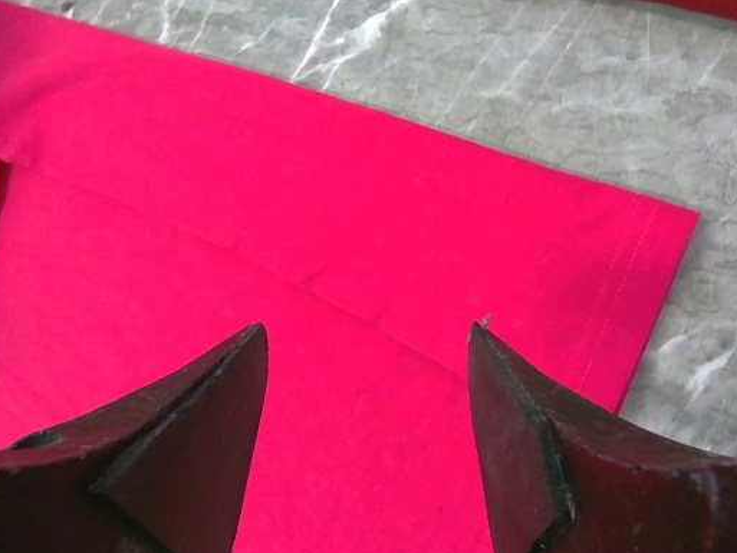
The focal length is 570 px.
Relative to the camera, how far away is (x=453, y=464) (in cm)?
24.9

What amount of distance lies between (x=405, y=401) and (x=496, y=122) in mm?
133

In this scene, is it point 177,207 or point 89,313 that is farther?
point 89,313

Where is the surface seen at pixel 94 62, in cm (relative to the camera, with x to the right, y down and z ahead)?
(-17.4, -13.6, 35.9)

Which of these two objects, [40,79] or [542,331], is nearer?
[542,331]

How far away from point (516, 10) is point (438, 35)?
3.7 centimetres

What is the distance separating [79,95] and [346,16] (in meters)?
0.189

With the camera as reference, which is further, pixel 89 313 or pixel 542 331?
pixel 89 313

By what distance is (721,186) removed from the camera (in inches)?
8.30

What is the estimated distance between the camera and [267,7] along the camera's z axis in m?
0.309

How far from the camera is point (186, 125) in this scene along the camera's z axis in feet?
1.059

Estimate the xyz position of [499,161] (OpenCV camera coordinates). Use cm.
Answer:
(5.7, -5.0, 24.6)

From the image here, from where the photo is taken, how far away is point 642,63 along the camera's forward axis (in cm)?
22.5

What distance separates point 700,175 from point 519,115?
0.077 meters

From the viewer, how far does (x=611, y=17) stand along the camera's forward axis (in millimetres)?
231

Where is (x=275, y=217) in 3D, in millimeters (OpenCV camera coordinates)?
(-48, -31, 294)

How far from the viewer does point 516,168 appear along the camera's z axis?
24.2 cm

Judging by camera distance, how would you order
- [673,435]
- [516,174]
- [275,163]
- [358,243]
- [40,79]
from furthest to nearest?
[40,79] > [275,163] > [358,243] > [516,174] > [673,435]

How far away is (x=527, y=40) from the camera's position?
0.246 metres

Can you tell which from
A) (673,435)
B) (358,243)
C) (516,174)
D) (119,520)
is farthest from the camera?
(358,243)

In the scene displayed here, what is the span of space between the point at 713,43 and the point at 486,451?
7.66 inches

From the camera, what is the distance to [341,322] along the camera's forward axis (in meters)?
0.277

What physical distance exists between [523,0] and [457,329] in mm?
150
